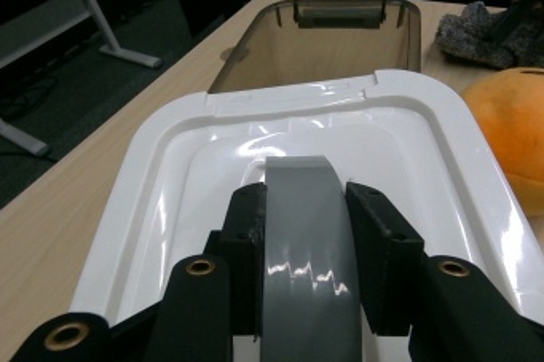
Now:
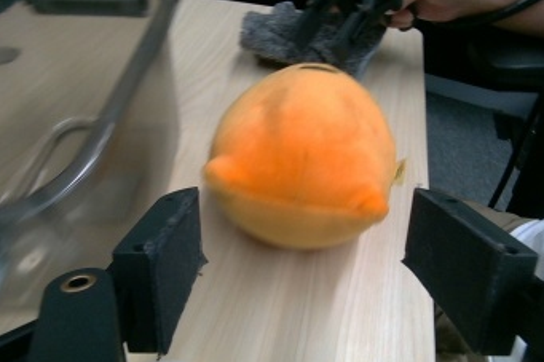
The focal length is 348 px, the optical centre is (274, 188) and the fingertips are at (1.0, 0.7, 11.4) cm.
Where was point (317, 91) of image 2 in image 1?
out of view
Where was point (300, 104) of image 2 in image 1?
[530, 103]
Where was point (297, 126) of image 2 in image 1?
[528, 120]
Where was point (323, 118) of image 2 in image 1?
out of view
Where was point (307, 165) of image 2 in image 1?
[535, 149]
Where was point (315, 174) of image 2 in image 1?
[541, 156]
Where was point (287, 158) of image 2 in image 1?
[519, 143]
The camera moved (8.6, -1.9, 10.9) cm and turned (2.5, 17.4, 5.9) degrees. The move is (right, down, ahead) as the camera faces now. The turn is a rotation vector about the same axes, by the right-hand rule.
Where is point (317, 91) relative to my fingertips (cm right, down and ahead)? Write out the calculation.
In image 1: out of view, so can't triangulate
Depth ≈ 20.7 cm
Right of the camera = (x − centre x) × depth / focal length = (317 − 274) × 20.7 / 348 = 2.6 cm
Down from the camera = (y − centre y) × depth / focal length = (91 − 188) × 20.7 / 348 = -5.8 cm
From the fingertips = (right, down, depth) − fingertips = (2.6, -5.8, 20.7) − (1.0, 0.7, 11.4) = (1.6, -6.5, 9.3) cm
Is that point where the fingertips would close? no
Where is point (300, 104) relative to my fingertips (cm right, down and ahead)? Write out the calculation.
In image 1: (530, 103)
Lens distortion: small
Without the rotation = (530, 103) rotated by (-2.5, -17.4, -5.9) degrees = (385, 113)
Parallax in x = 385 − 300 = 85 px
Pixels from centre = 385 − 274 = 111 px
Depth = (focal length × move right − pixels from centre × move ahead) / parallax = (348 × 8.6 − 111 × 10.9) / 85 = (2992.8 − 1209.9) / 85 = 1782.9 / 85 = 21.0 cm
Right of the camera = (x − centre x) × depth / focal length = (300 − 274) × 21.0 / 348 = 1.6 cm
Down from the camera = (y − centre y) × depth / focal length = (104 − 188) × 21.0 / 348 = -5.1 cm
From the fingertips = (right, down, depth) − fingertips = (1.6, -5.1, 21.0) − (1.0, 0.7, 11.4) = (0.6, -5.8, 9.6) cm
Is that point where the fingertips would close? no
